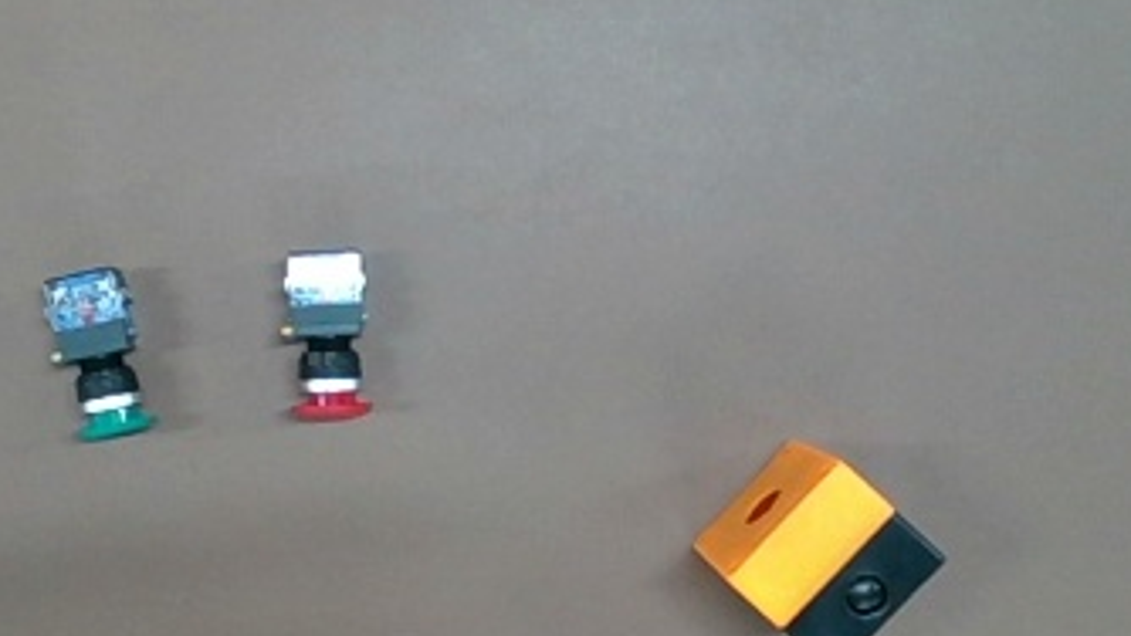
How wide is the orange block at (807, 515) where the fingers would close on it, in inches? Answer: ~2.9 in
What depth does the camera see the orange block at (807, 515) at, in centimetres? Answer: ~56.3 cm
